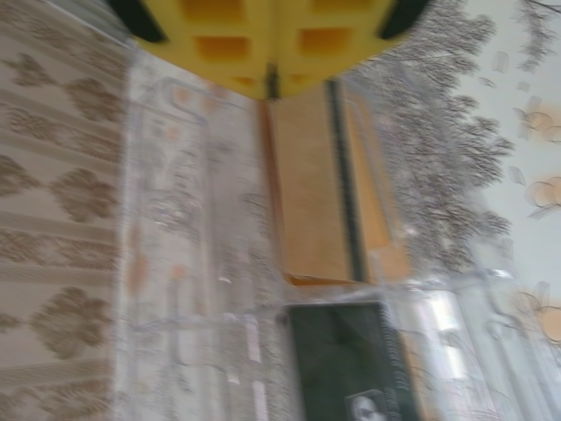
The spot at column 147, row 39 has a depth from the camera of 2.4 inches.
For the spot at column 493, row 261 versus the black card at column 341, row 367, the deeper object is the spot at column 493, row 261.
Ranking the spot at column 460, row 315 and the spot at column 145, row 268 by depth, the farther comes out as the spot at column 145, row 268.
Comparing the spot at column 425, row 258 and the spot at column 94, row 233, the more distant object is the spot at column 94, row 233.
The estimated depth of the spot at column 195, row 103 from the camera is 12.4 inches.
